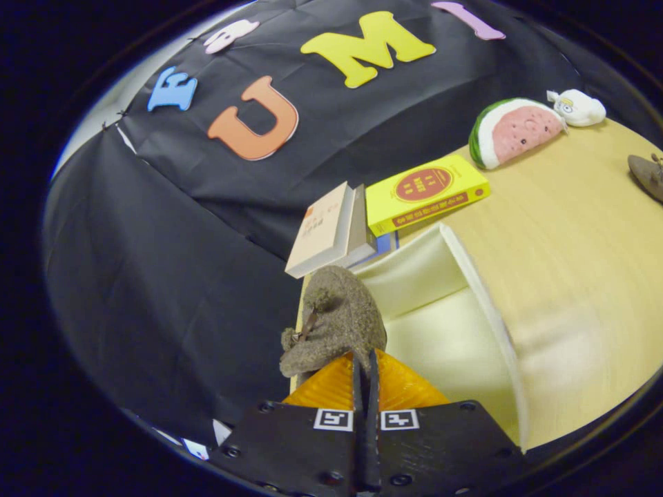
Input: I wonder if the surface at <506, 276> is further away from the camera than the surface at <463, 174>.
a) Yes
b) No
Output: b)
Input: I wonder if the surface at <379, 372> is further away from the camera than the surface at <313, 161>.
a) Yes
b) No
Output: b)
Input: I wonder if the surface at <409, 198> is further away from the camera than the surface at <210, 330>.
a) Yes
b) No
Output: b)
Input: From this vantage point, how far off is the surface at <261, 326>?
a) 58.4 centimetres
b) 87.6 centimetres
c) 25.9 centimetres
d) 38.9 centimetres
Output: b)
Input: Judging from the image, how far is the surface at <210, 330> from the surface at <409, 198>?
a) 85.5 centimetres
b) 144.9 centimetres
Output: a)
